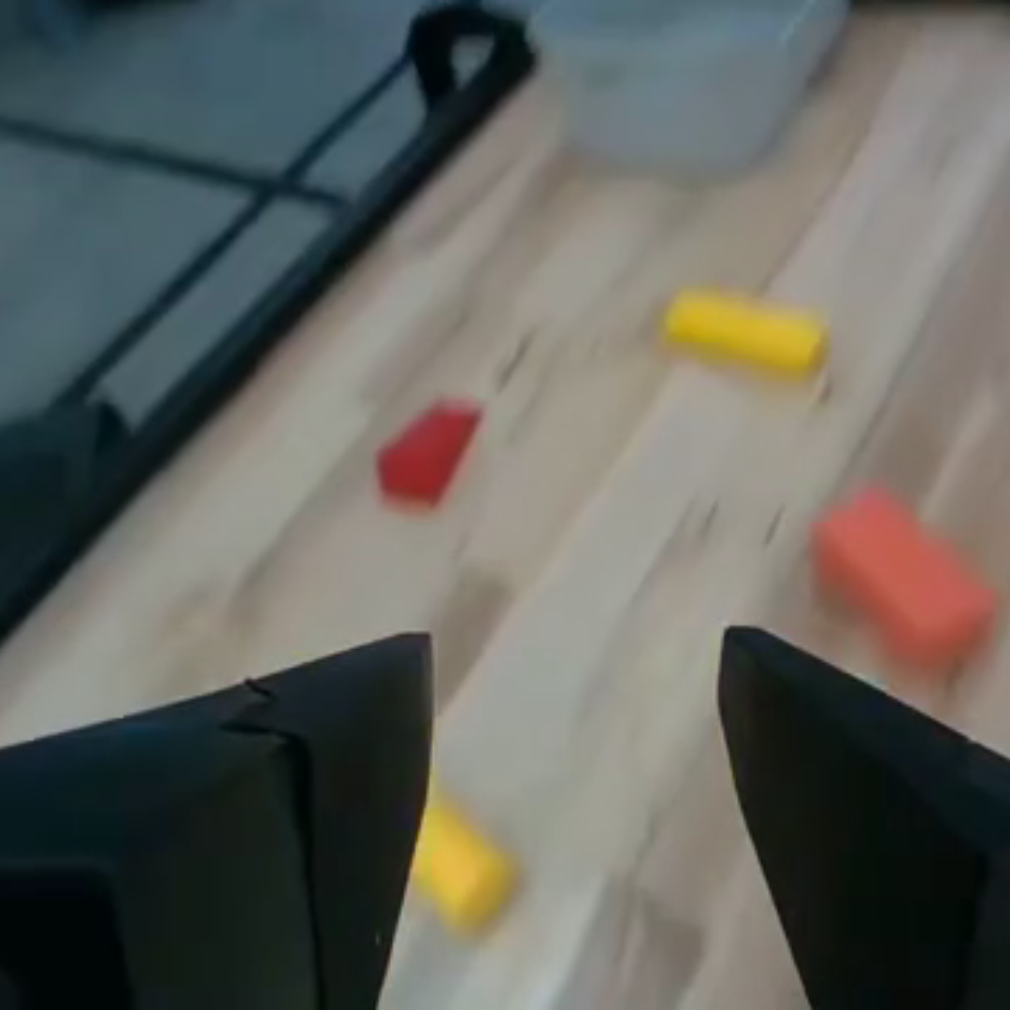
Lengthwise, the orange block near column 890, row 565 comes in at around 7 centimeters.
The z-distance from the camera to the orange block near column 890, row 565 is 33 centimeters.
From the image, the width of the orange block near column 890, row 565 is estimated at 4 centimeters.
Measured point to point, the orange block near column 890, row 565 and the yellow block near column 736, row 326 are 15 centimeters apart.
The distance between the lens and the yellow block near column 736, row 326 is 43 centimeters.
